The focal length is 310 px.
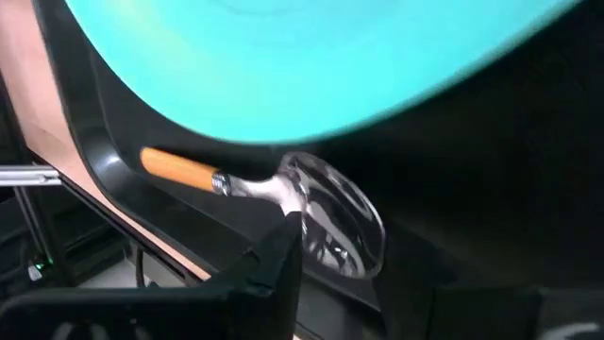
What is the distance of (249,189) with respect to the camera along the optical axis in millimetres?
151

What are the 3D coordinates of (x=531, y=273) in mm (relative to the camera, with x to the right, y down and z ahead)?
(72, 33, 97)

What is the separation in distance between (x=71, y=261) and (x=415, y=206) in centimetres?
65.4

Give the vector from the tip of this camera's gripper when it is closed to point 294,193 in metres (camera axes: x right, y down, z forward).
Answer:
(-0.015, -0.010, 0.015)

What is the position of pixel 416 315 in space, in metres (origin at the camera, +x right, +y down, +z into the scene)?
(0.024, 0.032, 0.066)

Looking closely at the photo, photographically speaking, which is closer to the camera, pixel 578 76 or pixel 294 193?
pixel 578 76

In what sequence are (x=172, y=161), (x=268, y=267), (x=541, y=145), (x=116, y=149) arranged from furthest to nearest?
1. (x=116, y=149)
2. (x=172, y=161)
3. (x=541, y=145)
4. (x=268, y=267)

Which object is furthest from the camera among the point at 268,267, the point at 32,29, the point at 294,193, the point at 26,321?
the point at 32,29

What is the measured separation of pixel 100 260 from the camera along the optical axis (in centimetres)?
240.4

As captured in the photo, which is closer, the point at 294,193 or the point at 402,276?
the point at 402,276

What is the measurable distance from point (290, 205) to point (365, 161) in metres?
0.036

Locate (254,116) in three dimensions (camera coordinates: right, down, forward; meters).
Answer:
(-0.018, -0.019, 0.104)

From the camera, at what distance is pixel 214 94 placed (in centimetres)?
12.0

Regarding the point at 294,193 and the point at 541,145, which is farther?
the point at 294,193

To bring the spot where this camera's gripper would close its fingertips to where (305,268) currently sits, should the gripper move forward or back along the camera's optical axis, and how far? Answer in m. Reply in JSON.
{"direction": "forward", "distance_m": 0.047}

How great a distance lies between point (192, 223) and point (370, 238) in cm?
13.9

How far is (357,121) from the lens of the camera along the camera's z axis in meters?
0.074

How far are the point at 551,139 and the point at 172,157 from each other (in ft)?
0.617

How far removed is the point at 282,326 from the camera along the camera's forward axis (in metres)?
0.066

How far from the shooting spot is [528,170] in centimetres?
8.9

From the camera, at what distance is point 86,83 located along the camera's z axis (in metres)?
0.229

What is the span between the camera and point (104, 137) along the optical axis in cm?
24.2

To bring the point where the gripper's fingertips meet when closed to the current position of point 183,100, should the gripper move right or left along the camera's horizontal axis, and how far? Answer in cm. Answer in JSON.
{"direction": "left", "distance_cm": 6.1}

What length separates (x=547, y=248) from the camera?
92 mm

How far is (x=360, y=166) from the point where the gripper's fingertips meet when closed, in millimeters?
26

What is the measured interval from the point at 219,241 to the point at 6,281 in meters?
0.551

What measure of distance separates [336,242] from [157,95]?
0.095 metres
